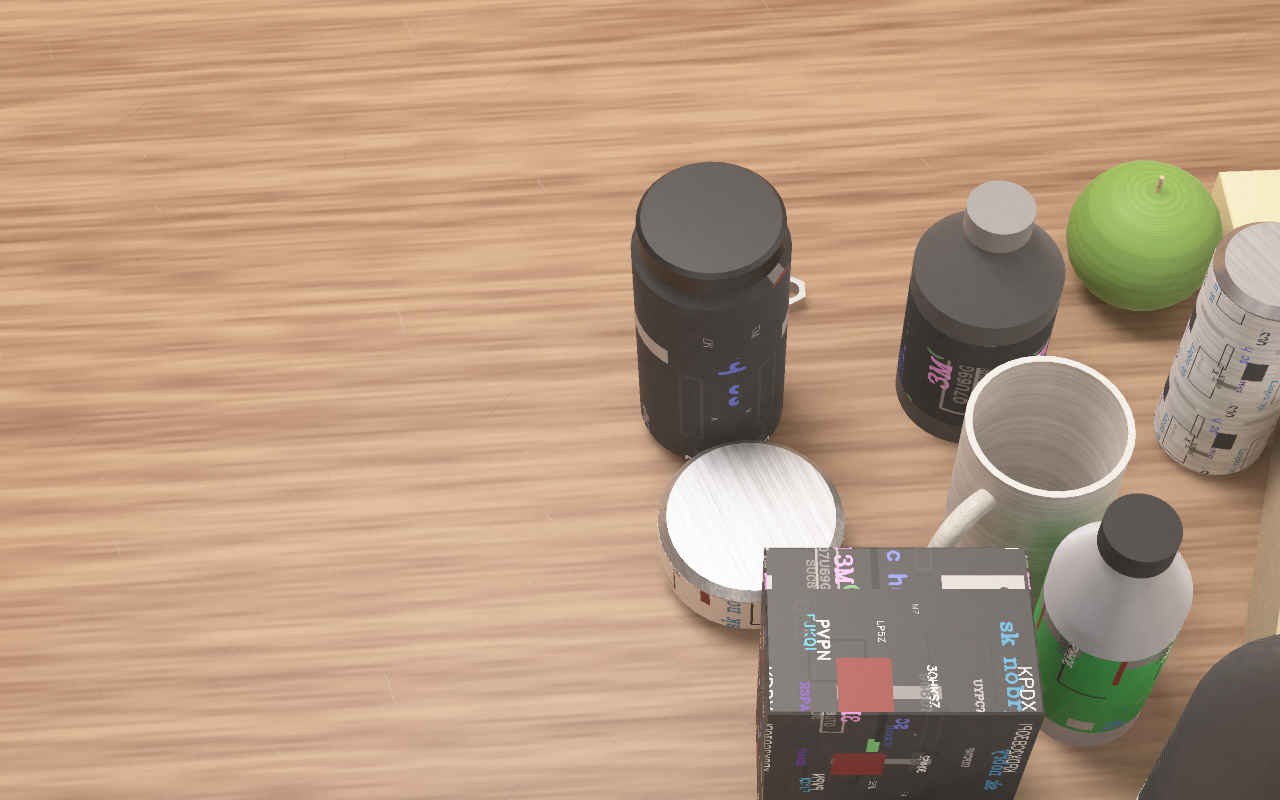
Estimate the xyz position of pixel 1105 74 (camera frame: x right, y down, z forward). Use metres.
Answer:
(0.259, -0.181, 1.009)

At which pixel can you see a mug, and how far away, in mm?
[1036, 447], 836 mm

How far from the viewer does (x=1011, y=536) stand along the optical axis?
2.548 ft

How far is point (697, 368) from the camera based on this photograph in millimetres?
807

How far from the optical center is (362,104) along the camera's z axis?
101.6 centimetres

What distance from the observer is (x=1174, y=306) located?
921mm

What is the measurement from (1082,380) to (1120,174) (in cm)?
15.3

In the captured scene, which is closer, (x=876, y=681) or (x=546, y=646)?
(x=876, y=681)

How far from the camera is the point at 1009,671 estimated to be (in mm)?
641

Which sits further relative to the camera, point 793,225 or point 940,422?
point 793,225

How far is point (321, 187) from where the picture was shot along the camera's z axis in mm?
984

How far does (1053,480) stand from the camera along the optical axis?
2.794 ft

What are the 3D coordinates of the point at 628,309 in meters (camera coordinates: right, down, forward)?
(-0.006, -0.046, 0.932)

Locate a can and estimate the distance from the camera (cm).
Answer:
[1227,360], 79.0 cm

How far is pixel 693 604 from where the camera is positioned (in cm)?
82.6

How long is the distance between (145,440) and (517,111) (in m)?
0.28

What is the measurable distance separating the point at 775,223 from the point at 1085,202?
204 millimetres

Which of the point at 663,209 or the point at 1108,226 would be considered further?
the point at 1108,226

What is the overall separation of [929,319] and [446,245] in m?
0.28
